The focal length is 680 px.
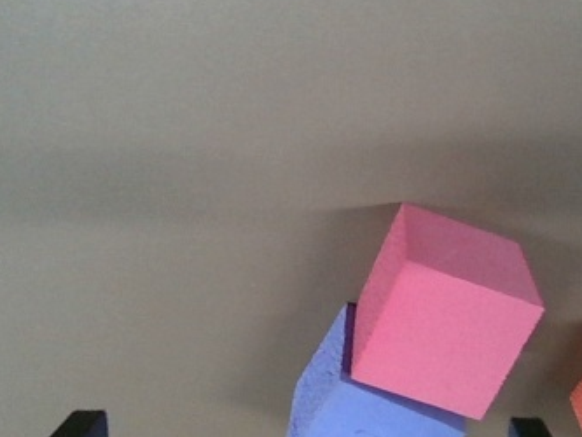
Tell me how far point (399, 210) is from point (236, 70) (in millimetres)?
97

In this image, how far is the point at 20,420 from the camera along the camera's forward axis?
0.39 metres

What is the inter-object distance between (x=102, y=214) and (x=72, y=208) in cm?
1.5

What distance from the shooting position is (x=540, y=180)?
0.979 feet

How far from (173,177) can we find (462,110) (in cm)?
13.5

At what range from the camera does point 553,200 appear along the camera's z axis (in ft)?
0.99

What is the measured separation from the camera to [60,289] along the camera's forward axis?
0.35 metres

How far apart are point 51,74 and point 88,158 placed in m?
0.04

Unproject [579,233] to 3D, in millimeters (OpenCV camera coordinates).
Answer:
(135, 7, 307)

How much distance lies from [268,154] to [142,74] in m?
0.07

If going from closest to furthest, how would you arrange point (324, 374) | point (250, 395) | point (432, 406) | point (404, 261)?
point (404, 261) < point (432, 406) < point (324, 374) < point (250, 395)

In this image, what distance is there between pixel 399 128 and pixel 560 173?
7.6 cm

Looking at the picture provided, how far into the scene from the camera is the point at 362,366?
280 millimetres

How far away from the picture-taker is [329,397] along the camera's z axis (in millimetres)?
289

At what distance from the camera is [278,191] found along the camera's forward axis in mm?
317

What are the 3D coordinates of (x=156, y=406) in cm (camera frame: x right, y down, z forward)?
(-7.2, 10.2, 37.9)

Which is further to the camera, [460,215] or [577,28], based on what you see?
[460,215]

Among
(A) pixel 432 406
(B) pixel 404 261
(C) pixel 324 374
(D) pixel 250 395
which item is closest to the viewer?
(B) pixel 404 261

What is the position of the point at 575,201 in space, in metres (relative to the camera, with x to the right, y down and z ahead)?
(0.131, -0.008, 0.300)

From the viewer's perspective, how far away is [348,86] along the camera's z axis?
0.957 ft

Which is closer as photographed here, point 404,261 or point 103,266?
point 404,261

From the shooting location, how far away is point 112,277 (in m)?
0.35

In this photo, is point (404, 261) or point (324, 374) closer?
point (404, 261)
